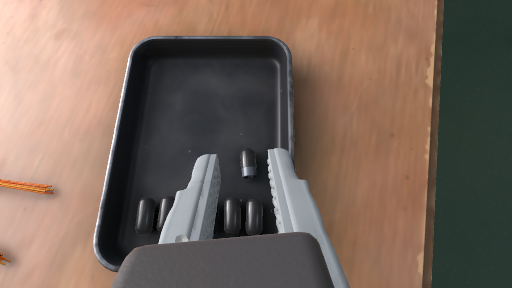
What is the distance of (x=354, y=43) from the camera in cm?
32.4

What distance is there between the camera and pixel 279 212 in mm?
112

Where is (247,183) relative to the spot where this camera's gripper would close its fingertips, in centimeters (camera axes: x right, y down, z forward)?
(-0.1, 2.4, 10.3)

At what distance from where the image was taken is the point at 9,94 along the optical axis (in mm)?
312

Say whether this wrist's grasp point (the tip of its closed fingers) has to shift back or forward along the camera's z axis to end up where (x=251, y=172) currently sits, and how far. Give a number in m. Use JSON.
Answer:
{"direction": "forward", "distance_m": 0.094}

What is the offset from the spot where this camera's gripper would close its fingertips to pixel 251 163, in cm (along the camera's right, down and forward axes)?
(0.3, 0.5, 9.6)

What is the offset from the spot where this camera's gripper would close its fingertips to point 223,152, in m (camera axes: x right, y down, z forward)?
(-0.024, -0.004, 0.114)

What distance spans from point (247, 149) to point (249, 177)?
25 millimetres

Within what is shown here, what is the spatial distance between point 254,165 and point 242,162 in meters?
0.011

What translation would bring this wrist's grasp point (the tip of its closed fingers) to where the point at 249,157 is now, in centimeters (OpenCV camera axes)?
(0.1, 0.0, 9.8)

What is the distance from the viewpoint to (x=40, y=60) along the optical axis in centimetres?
32.6

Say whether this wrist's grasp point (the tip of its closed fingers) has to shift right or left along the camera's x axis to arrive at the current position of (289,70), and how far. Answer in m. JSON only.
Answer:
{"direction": "right", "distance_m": 0.038}

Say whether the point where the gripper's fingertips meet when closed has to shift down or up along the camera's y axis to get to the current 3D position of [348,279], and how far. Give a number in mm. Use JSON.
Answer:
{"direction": "down", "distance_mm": 98}

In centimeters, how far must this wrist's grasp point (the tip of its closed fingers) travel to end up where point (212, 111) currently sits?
14.1

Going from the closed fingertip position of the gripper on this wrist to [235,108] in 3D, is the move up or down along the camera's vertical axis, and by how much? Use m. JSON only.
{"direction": "up", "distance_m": 0.047}

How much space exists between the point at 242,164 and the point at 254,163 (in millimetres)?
11

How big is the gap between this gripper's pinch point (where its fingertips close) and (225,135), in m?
0.124

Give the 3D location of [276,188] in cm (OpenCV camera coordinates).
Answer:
(0.9, 1.8, 12.5)

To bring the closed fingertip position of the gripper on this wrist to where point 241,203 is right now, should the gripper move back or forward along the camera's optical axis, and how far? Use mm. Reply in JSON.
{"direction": "forward", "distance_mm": 97}

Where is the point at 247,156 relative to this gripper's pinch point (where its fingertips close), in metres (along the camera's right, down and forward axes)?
(-0.001, -0.001, 0.098)
